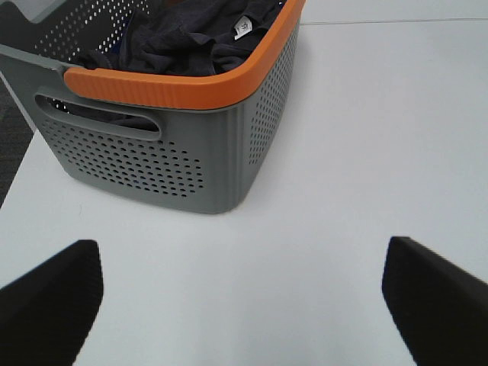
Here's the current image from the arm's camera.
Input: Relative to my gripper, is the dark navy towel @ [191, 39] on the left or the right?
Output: left
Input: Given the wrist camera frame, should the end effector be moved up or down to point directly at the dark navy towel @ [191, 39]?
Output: up
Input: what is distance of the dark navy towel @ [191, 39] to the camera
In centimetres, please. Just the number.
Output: 48.5
